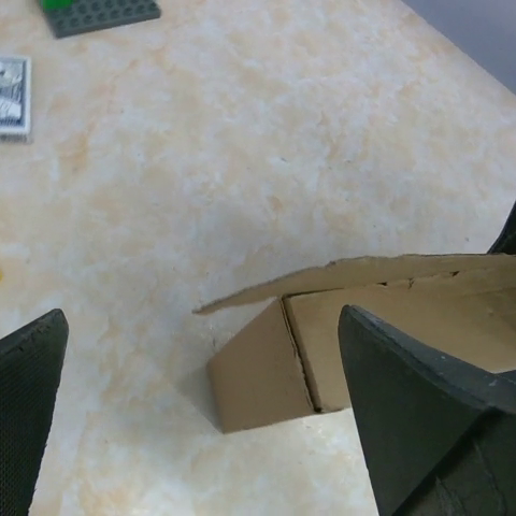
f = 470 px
Prompt: Would the gripper have to move left or right to meet the box @ [506, 311]?
Response: right

Prompt: How far past the fingertips, in the pointing direction, is the box @ [506, 311] in centimeters?
Response: approximately 6.5 centimetres

